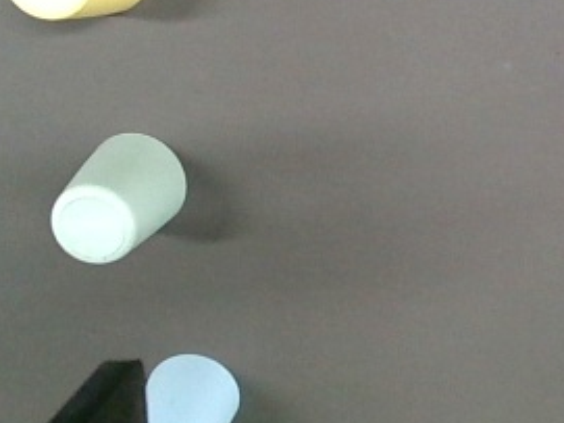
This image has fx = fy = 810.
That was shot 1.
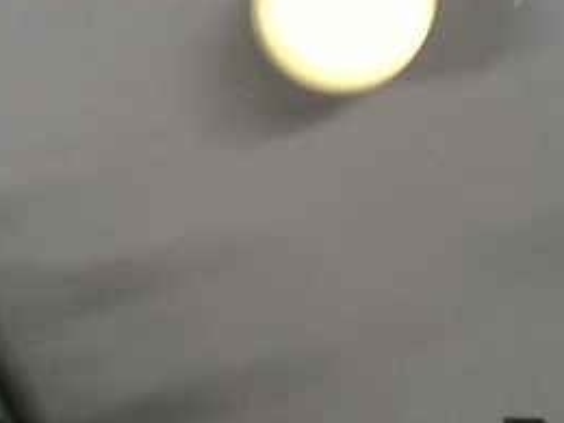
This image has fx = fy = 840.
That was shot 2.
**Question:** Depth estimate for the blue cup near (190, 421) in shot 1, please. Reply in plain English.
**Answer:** The distance from the camera to the blue cup near (190, 421) in shot 1 is 629 millimetres.

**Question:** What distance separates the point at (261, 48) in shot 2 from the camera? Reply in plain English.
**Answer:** The point at (261, 48) in shot 2 lies at roughly 359 millimetres from the camera.

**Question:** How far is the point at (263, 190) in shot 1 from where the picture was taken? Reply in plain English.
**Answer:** The estimated depth of the point at (263, 190) in shot 1 from the camera is 623 millimetres.

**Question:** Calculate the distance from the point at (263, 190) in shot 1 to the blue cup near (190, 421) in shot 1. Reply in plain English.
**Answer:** The distance of the point at (263, 190) in shot 1 from the blue cup near (190, 421) in shot 1 is about 175 millimetres.

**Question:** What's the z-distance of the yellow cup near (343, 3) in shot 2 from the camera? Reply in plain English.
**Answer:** From where the picture was taken, the yellow cup near (343, 3) in shot 2 is about 275 millimetres away.

